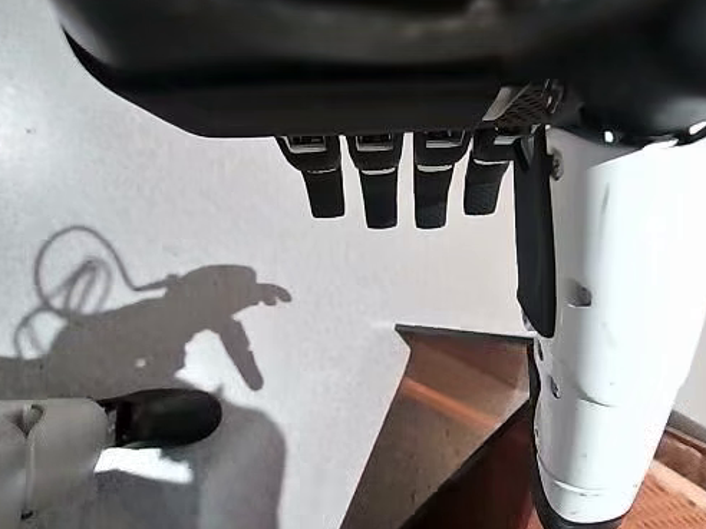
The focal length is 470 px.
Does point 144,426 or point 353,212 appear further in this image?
point 353,212

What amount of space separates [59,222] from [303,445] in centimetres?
40.4

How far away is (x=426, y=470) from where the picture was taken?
66.3cm

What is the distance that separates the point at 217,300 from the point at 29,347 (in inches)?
7.86

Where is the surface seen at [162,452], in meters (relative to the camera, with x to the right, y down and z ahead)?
(-0.219, 0.218, 0.572)

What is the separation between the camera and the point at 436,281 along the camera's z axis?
777 mm

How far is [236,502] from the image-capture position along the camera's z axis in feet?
1.90

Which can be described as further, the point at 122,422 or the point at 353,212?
the point at 353,212

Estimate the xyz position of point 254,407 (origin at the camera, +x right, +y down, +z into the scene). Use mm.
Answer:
(-123, 182, 612)

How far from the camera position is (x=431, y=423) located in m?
0.69

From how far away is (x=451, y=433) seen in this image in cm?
68.8

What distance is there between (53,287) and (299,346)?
0.963ft

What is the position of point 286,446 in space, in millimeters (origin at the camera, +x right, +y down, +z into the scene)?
(-83, 233, 612)

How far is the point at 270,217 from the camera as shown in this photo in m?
0.69

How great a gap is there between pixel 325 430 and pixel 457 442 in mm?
204

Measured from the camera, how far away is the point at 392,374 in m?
0.69

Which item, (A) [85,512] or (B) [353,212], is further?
(B) [353,212]

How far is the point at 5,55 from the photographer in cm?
62.5

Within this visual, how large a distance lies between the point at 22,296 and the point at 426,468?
550 millimetres

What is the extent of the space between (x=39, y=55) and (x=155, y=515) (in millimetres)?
588

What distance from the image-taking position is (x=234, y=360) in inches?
24.38
